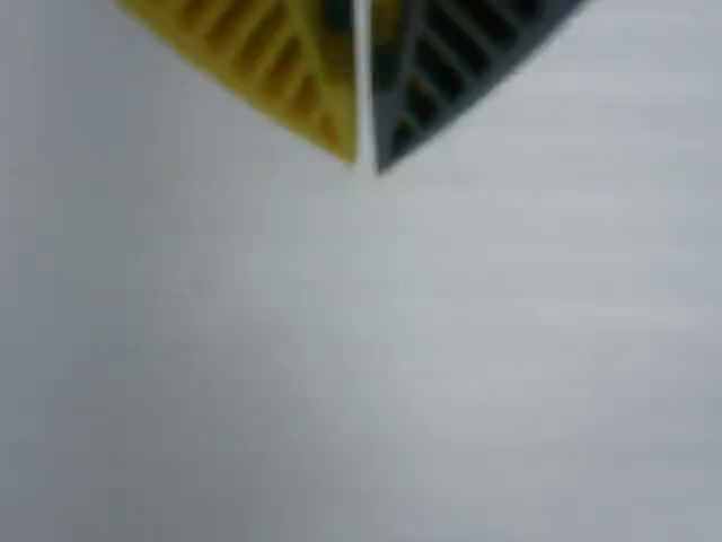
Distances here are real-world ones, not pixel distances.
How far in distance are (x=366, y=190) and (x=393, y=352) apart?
77mm

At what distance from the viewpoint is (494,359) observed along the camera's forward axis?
233mm

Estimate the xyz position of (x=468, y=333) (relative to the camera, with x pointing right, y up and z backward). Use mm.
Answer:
(55, -32, -235)

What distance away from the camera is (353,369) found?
0.236m

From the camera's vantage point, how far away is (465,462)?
0.229 meters

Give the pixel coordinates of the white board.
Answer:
[396, 373]

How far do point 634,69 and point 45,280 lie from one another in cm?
29.6

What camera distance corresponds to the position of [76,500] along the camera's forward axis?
0.771 ft

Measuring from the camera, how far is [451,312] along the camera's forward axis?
0.236 metres

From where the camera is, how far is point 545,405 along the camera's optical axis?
0.229 m

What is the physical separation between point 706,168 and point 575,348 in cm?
10.2

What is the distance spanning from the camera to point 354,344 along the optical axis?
0.237m

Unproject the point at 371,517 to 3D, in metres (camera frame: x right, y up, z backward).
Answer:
(0.010, -0.112, -0.228)

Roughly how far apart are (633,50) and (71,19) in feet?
0.900

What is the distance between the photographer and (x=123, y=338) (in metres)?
0.243
